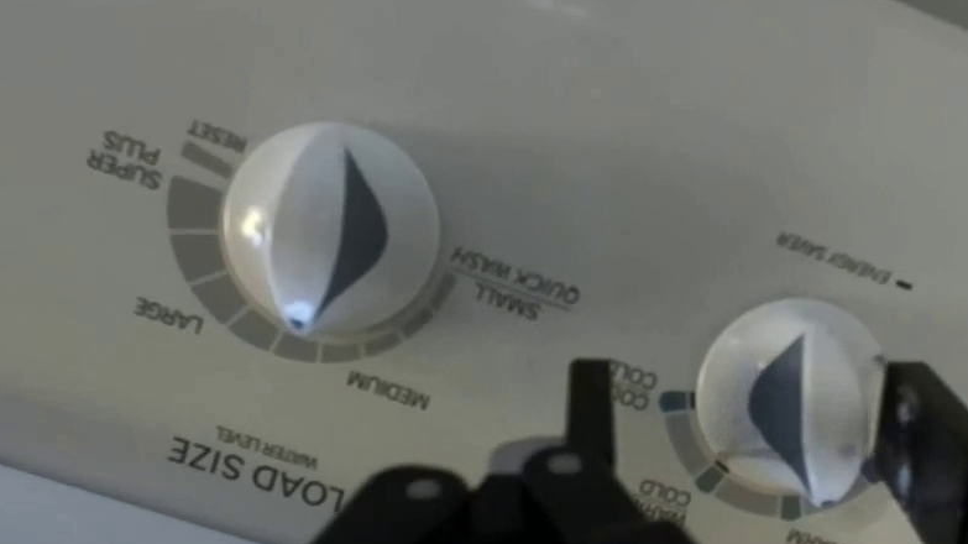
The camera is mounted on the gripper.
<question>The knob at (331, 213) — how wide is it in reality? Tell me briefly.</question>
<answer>My estimate is 39 mm.</answer>
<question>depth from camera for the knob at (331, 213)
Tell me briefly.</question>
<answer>The depth is 149 mm.</answer>
